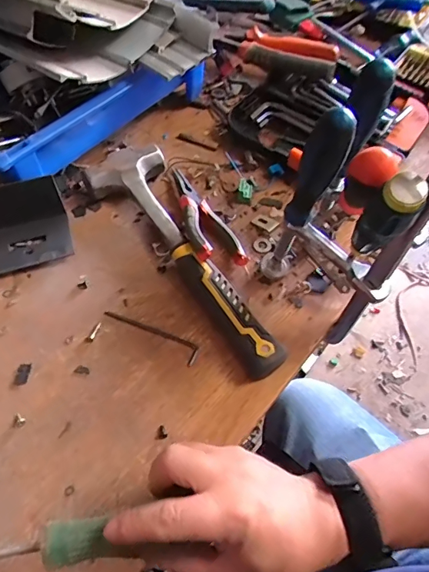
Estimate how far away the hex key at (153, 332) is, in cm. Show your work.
Edges: (106, 311), (192, 365)
Physical size parallel to the image plane: about 9.7 cm
Size in pixels = sqrt((192 - 106)^2 + (365 - 311)^2) = 102 px
Focal length: about 440 px
Depth = focal length * physical size / size in pixels = 440 * 9.7 / 102 = 41.8 cm
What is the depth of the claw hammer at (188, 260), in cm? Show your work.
Edges: (112, 151), (265, 378)
Physical size parallel to the image plane: about 28.3 cm
Size in pixels = sqrt((265 - 112)^2 + (378 - 151)^2) = 274 px
Depth = focal length * physical size / size in pixels = 440 * 28.3 / 274 = 45.4 cm
